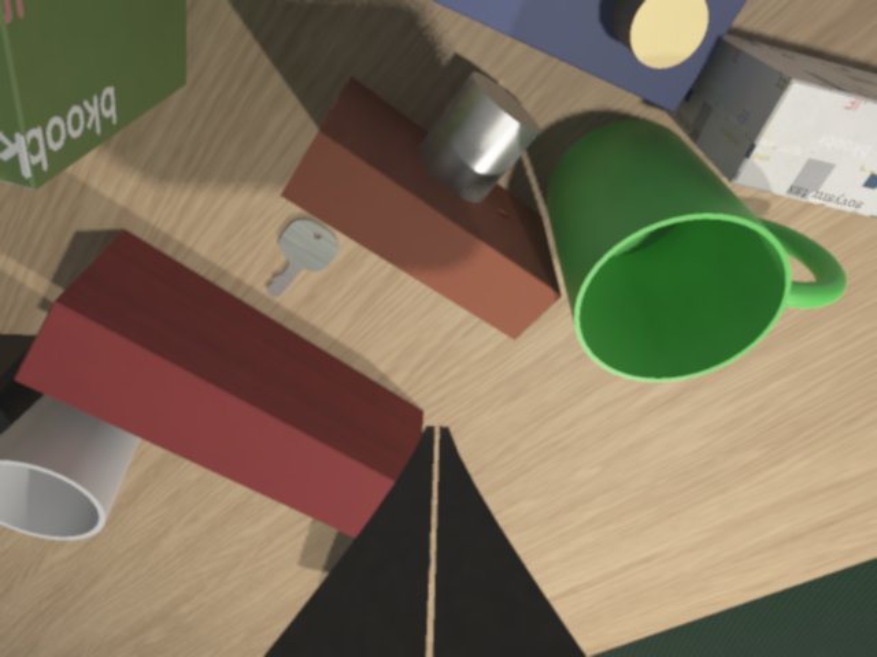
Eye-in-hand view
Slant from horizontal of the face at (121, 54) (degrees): 90
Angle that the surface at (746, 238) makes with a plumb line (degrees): 0
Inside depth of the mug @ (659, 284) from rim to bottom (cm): 9.0
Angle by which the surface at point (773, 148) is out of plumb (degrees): 90
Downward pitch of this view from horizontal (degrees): 52
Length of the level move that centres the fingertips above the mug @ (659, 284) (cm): 8.3
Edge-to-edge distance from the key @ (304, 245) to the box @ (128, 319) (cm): 1.5
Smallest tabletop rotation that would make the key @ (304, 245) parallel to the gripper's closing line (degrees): 52
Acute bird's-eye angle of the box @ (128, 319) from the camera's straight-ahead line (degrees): 52
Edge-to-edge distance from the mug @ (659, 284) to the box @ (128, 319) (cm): 14.4
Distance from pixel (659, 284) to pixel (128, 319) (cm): 24.6
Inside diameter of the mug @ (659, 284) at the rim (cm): 6.9
